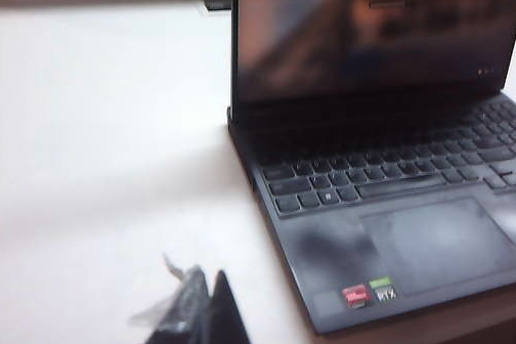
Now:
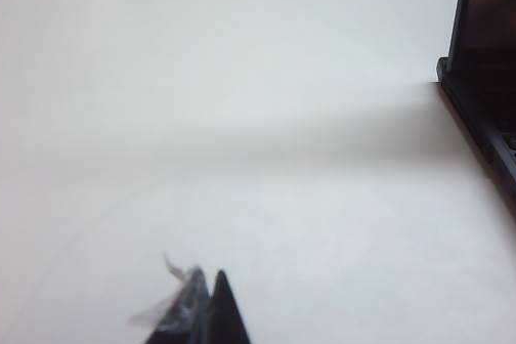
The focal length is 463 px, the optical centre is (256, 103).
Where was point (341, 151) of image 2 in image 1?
[151, 197]
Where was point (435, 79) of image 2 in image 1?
[225, 122]
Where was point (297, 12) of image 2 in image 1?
[117, 65]
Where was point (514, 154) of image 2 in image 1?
[268, 183]
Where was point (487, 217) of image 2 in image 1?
[251, 233]
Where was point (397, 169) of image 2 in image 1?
[193, 206]
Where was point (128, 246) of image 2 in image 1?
out of view
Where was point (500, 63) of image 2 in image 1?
[266, 110]
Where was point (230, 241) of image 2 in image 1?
[61, 291]
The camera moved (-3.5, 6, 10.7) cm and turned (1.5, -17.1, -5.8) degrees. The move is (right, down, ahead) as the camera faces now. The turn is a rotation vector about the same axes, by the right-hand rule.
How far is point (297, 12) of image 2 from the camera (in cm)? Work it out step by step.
Same point in image 1: (117, 65)
Lens distortion: small
Corrected for the turn = (117, 65) rotated by (-1.5, 17.1, 5.8) degrees = (263, 72)
Parallax in y = 72 - 12 = 60 px
Pixels from centre = 72 - 103 = -31 px
Depth = (focal length × move down - pixels from centre × move ahead) / parallax = (463 × 6 - (-31) × 10.7) / 60 = (2778 - (-331.7)) / 60 = 3109.7 / 60 = 51.8 cm
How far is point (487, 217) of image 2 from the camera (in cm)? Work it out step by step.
Same point in image 1: (251, 233)
Lens distortion: small
Corrected for the turn = (251, 233) rotated by (-1.5, 17.1, 5.8) degrees = (379, 258)
Parallax in x = 379 - 487 = -108 px
Pixels from centre = 379 - 256 = 123 px
Depth = (focal length × move right - pixels from centre × move ahead) / parallax = (463 × (-3.5) - 123 × 10.7) / (-108) = (-1620.5 - 1316.1) / (-108) = -2936.6 / (-108) = 27.2 cm
